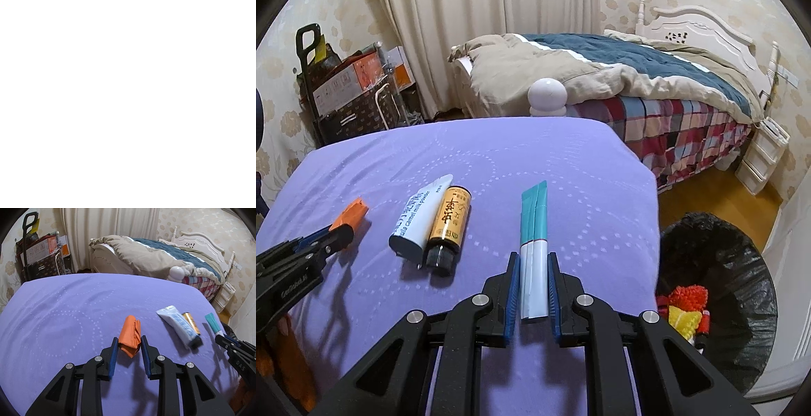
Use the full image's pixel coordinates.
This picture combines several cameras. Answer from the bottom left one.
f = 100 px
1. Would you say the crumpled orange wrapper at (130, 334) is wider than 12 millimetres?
yep
